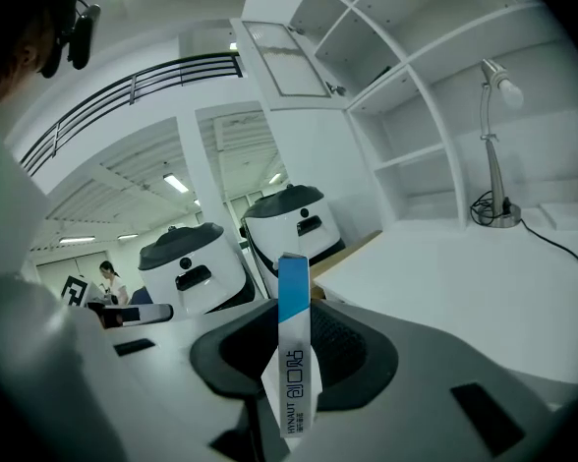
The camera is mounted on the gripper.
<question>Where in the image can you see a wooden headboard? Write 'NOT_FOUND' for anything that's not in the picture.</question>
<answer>NOT_FOUND</answer>
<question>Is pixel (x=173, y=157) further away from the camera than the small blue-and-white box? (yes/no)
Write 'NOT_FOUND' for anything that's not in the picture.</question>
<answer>Yes</answer>
